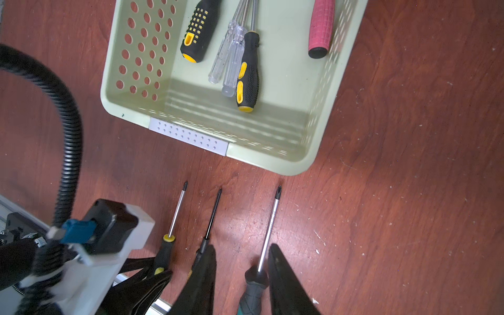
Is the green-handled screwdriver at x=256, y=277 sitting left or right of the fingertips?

Right.

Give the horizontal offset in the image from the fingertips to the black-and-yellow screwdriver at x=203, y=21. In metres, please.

Left: 0.052 m.

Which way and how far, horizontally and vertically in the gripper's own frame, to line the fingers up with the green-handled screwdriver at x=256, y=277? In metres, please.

Right: 0.011 m, down: 0.125 m.

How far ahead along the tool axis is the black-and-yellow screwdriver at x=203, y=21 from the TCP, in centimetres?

19.0 cm.

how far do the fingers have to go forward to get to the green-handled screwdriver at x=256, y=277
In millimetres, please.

64 mm.

